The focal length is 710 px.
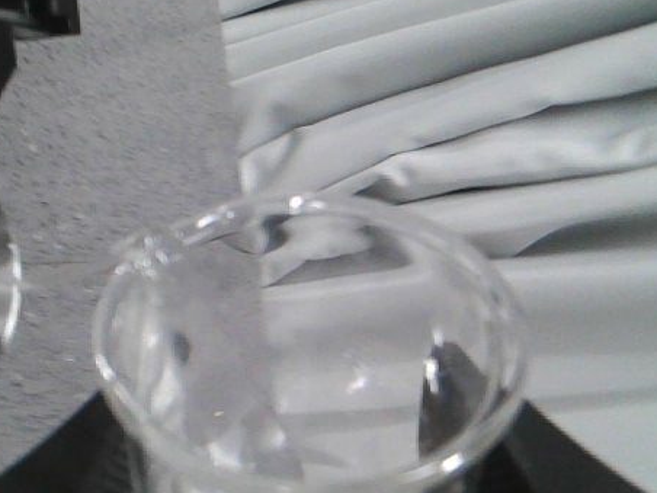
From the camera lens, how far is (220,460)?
0.340ft

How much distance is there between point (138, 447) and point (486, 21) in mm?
478

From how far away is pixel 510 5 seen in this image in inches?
19.57

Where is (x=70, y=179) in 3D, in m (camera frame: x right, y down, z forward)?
(-0.142, -0.037, 0.387)

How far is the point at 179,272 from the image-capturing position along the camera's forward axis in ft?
0.33

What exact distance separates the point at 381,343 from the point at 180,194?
1.301ft

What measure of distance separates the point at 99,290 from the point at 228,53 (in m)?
0.27

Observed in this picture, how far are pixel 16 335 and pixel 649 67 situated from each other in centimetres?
41.4

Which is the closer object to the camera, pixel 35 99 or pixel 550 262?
pixel 35 99

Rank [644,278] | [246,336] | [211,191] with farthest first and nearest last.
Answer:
[211,191], [644,278], [246,336]

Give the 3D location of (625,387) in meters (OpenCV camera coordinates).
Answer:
(0.214, 0.101, 0.530)

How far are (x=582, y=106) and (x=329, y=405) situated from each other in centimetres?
43.6

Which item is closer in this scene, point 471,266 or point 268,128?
point 471,266

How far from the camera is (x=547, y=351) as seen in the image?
53.1cm

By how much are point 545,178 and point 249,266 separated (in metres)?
0.41

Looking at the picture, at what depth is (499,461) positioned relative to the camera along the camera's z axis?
0.08 metres

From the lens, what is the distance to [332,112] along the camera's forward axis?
1.884 feet

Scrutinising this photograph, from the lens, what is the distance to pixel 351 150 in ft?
1.78

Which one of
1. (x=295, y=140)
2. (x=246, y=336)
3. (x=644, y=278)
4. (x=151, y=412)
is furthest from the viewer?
(x=295, y=140)

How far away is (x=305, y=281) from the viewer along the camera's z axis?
12.5 cm

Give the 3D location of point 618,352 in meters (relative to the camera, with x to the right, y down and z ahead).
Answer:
(0.205, 0.074, 0.518)

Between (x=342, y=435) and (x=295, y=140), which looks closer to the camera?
(x=342, y=435)

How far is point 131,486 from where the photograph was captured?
7.9 centimetres
